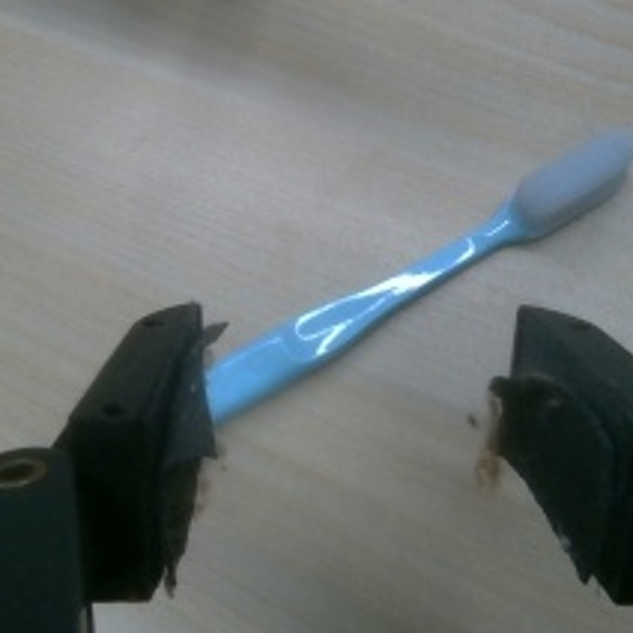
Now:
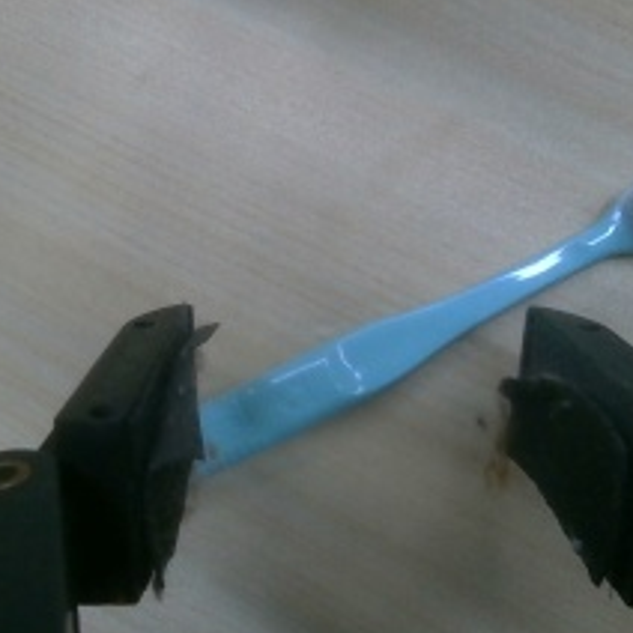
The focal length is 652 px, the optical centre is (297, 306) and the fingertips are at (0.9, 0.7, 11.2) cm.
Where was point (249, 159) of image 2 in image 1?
[222, 193]
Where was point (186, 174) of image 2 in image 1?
[175, 207]
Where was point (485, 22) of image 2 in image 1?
[398, 79]
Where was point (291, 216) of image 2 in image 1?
[255, 232]
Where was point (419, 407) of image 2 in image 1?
[363, 374]
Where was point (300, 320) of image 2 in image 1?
[263, 312]
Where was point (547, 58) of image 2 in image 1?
[448, 101]
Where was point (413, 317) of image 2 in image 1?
[351, 302]
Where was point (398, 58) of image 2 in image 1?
[334, 110]
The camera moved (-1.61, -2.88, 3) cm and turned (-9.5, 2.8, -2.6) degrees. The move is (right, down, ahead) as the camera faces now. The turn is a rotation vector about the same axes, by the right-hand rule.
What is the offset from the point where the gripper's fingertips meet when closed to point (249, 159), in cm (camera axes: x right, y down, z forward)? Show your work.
Same point in image 1: (222, 193)
Lens distortion: small
With the camera's turn undone = (222, 193) rotated by (9.5, -2.8, 2.6) degrees = (193, 72)
Parallax in y = 72 - 159 = -87 px
Pixels from centre = 72 - 306 = -234 px
Depth = (focal length * move down - pixels from centre * move ahead) / parallax = (652 * (-2.88) - (-234) * 3) / (-87) = (-1877.76 - (-702)) / (-87) = -1175.76 / (-87) = 13.5 cm
Right of the camera = (x - centre x) * depth / focal length = (249 - 297) * 13.5 / 652 = -1.0 cm
Down from the camera = (y - centre y) * depth / focal length = (159 - 306) * 13.5 / 652 = -3.0 cm
Offset = (right, down, depth) - fingertips = (-1.0, -3.0, 13.5) - (0.9, 0.7, 11.2) = (-1.9, -3.7, 2.3) cm
Between the fingers? no
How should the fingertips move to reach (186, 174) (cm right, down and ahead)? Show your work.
Same point in image 1: (175, 207)
Lens distortion: small
With the camera's turn undone = (175, 207) rotated by (9.5, -2.8, 2.6) degrees = (143, 84)
Parallax in y = 84 - 174 = -90 px
Pixels from centre = 84 - 306 = -222 px
Depth = (focal length * move down - pixels from centre * move ahead) / parallax = (652 * (-2.88) - (-222) * 3) / (-90) = (-1877.76 - (-666)) / (-90) = -1211.76 / (-90) = 13.5 cm
Right of the camera = (x - centre x) * depth / focal length = (186 - 297) * 13.5 / 652 = -2.3 cm
Down from the camera = (y - centre y) * depth / focal length = (174 - 306) * 13.5 / 652 = -2.7 cm
Offset = (right, down, depth) - fingertips = (-2.3, -2.7, 13.5) - (0.9, 0.7, 11.2) = (-3.2, -3.4, 2.3) cm
Between the fingers? no
